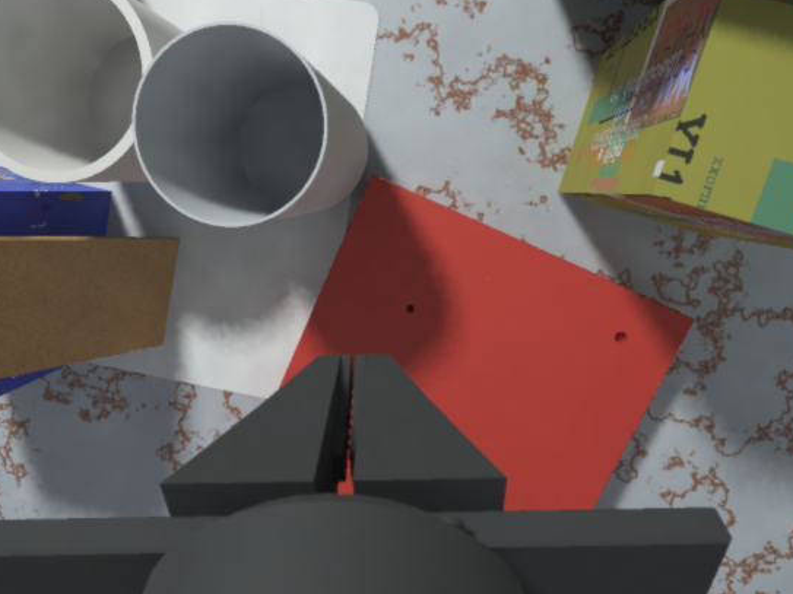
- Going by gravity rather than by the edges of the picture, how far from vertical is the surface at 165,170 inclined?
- 0 deg
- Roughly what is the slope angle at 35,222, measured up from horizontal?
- 90 deg
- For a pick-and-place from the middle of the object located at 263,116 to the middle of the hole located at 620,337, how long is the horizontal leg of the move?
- 180 mm
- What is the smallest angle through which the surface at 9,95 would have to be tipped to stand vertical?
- 1 deg
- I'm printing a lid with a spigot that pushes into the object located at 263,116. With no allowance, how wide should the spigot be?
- 66 mm
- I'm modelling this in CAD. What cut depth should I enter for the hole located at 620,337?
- 4 mm
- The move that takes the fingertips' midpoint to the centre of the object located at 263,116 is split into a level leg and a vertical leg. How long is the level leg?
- 82 mm
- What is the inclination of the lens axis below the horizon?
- 78 deg
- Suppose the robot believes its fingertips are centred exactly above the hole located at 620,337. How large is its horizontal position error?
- 107 mm
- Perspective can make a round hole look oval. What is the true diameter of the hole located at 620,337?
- 6 mm
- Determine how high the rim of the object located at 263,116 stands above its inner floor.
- 98 mm
